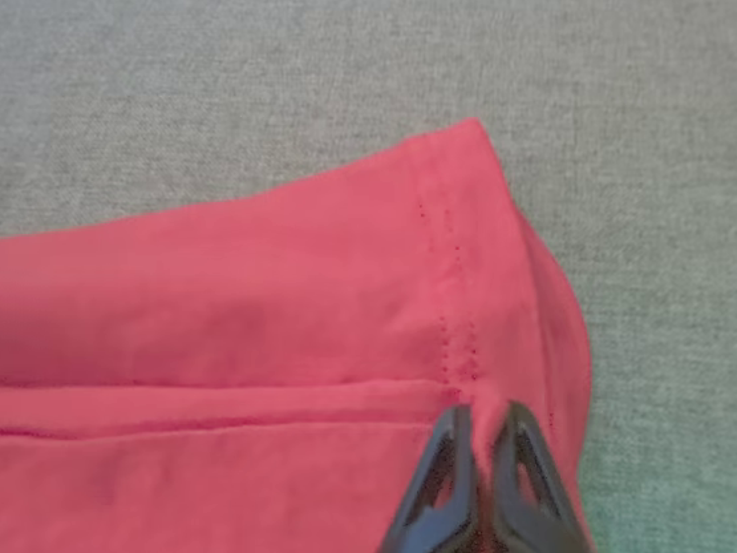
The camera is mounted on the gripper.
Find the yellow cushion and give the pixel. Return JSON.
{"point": null}
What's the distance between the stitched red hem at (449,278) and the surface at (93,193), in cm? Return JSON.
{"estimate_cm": 10.4}
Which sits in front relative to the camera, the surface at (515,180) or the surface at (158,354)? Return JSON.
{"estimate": "surface at (158,354)"}
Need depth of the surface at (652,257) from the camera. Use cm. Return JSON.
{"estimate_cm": 13.4}
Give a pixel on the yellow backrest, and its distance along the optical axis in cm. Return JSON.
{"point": null, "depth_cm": null}
